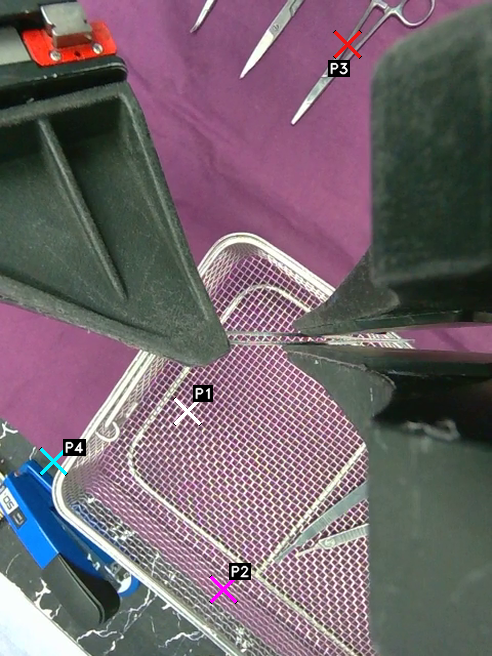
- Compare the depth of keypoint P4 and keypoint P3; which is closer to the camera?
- Keypoint P3.
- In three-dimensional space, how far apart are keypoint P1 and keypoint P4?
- 14 cm.
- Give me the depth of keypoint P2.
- 33 cm.
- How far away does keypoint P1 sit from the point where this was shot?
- 35 cm.
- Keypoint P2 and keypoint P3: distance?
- 46 cm.
